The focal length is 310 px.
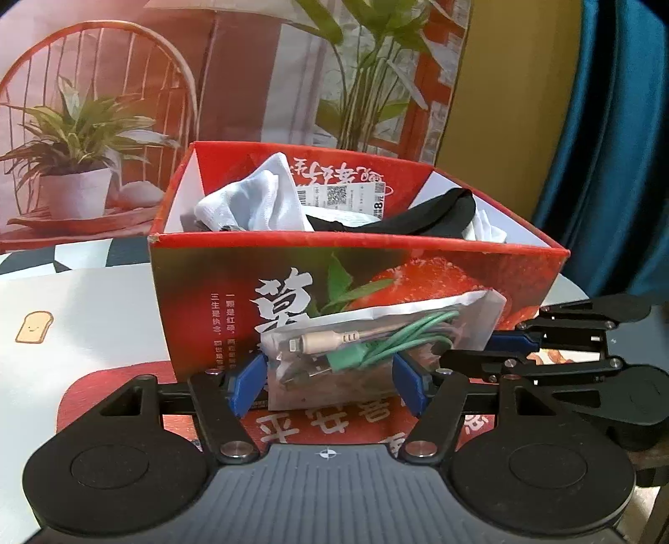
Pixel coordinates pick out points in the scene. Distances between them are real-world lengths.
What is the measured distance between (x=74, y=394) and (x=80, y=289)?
13.5 centimetres

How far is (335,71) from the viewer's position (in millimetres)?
451

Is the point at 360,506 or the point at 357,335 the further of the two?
the point at 357,335

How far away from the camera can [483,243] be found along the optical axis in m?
0.169

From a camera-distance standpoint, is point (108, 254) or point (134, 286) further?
point (108, 254)

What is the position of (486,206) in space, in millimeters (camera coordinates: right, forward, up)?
(168, 299, 81)

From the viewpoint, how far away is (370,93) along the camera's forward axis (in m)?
0.493

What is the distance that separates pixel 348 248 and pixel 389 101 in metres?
0.513

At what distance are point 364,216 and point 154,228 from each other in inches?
10.06

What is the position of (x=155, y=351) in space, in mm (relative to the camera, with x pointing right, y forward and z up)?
(-137, 213, -55)

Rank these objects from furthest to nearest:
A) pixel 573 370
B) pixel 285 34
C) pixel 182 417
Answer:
pixel 285 34 > pixel 182 417 > pixel 573 370

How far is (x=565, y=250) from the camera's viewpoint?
20.8 centimetres

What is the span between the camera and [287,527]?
3.8 cm

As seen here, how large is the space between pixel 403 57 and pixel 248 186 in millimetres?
515

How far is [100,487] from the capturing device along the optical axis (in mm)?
37

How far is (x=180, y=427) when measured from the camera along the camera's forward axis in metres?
0.165

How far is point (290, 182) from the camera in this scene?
16.4 cm
